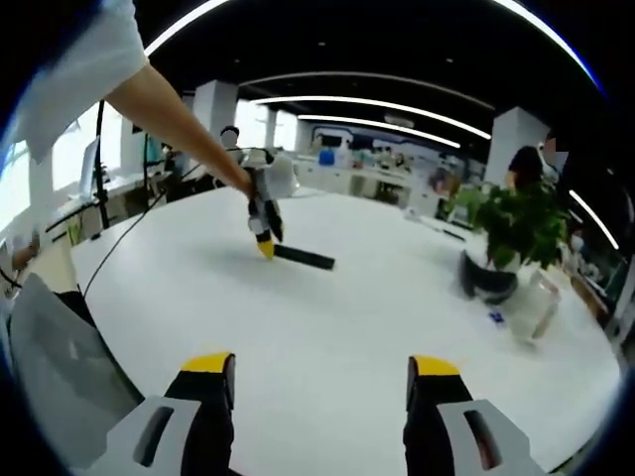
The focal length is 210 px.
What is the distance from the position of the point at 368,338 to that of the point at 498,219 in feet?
1.432

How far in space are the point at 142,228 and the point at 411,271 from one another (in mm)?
814

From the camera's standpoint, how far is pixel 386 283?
1.364 feet

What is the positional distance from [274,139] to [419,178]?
3.236 meters

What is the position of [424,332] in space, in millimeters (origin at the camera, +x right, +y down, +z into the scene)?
(171, 125, 297)

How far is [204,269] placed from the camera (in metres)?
0.377

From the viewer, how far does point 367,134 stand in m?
3.738

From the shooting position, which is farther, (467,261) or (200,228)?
(200,228)

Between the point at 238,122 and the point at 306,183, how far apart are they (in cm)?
223.6

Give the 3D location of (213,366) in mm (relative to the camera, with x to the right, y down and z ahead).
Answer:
(-53, 55, 84)

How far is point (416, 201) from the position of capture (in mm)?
2367

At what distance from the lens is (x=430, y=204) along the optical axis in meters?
2.282

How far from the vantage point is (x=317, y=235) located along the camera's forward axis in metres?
0.587

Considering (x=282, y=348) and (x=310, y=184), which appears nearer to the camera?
(x=282, y=348)

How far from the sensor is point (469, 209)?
473 mm

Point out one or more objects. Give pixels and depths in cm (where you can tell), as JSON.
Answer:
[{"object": "remote", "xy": [304, 258], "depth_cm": 44.7}, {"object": "potted plant", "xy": [516, 223]}]

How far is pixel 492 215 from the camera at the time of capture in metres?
0.392

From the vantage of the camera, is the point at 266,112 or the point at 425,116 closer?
the point at 425,116
